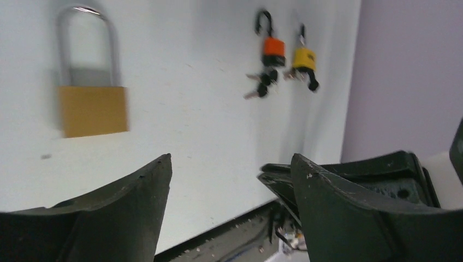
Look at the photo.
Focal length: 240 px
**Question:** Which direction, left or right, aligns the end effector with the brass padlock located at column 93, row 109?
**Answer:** Left for the brass padlock located at column 93, row 109.

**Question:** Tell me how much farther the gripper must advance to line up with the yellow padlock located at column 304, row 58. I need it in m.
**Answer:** Roughly 0.302 m.

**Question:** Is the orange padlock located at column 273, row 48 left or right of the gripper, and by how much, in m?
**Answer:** For the orange padlock located at column 273, row 48: 0.066 m right.

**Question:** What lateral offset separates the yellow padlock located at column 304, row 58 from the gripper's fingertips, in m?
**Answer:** Close to 0.134 m right.

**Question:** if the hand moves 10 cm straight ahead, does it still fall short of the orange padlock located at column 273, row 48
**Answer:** yes

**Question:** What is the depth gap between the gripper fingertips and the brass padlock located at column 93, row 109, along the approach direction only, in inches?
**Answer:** 2.8 in or so.

